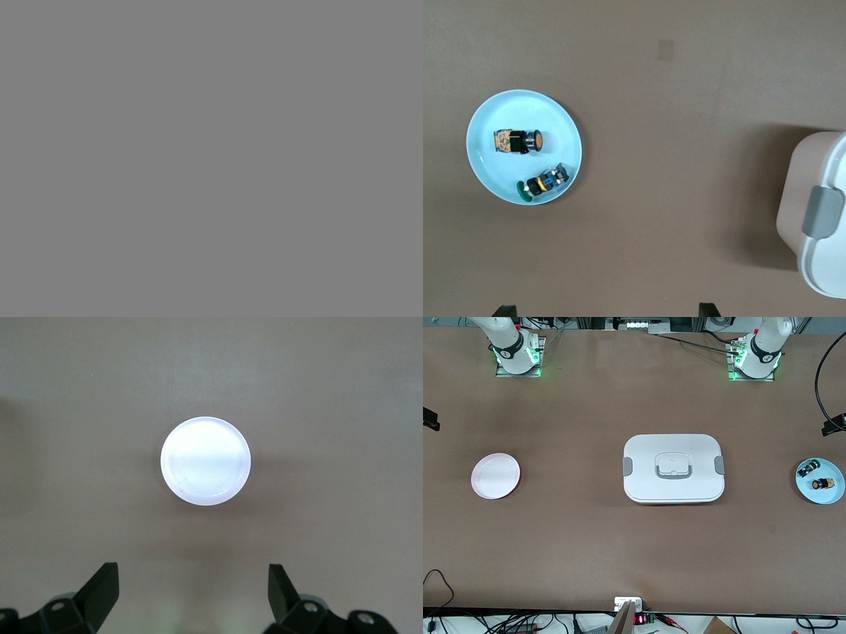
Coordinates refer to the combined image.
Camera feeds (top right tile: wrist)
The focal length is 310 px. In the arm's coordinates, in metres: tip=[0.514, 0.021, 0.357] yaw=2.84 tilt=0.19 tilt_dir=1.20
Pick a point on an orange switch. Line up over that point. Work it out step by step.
Orange switch: pixel (518, 140)
Going straight down, the gripper lands at: (625, 169)
Gap right in the image ≈ -0.163 m
Gap up in the image ≈ 0.056 m
Image right, in the arm's axes = (cos(yaw), sin(yaw)) = (cos(2.84), sin(2.84)) = (-0.955, 0.297)
Image up, in the arm's axes = (-sin(yaw), cos(yaw)) = (-0.297, -0.955)
Move = gap right × image right + gap up × image up = -0.163 × (-0.955, 0.297) + 0.056 × (-0.297, -0.955) = (0.139, -0.102) m
New position = tip + move = (0.514, 0.021) + (0.139, -0.102) = (0.653, -0.081) m
Length of the move = √(0.139² + (-0.102)²) = 0.172 m
Lined up before the move (within 0.02 m)? 0.172 ≥ 0.02, so no
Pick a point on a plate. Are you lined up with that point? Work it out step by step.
Plate: pixel (523, 112)
Going straight down, the gripper lands at: (625, 169)
Gap right in the image ≈ -0.162 m
Gap up in the image ≈ 0.098 m
Image right, in the arm's axes = (cos(yaw), sin(yaw)) = (cos(2.84), sin(2.84)) = (-0.955, 0.297)
Image up, in the arm's axes = (-sin(yaw), cos(yaw)) = (-0.297, -0.955)
Move = gap right × image right + gap up × image up = -0.162 × (-0.955, 0.297) + 0.098 × (-0.297, -0.955) = (0.126, -0.142) m
New position = tip + move = (0.514, 0.021) + (0.126, -0.142) = (0.640, -0.121) m
Length of the move = √(0.126² + (-0.142)²) = 0.190 m
Lined up (within 0.02 m)? 0.190 ≥ 0.02, so no
